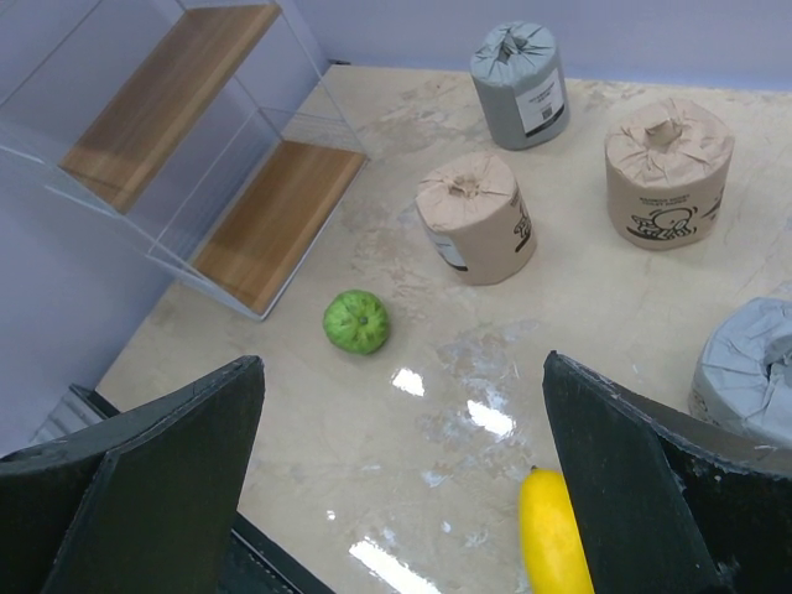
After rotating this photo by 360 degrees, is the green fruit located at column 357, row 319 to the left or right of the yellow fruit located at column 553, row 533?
left

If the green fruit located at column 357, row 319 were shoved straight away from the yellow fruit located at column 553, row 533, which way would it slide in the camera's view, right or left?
left

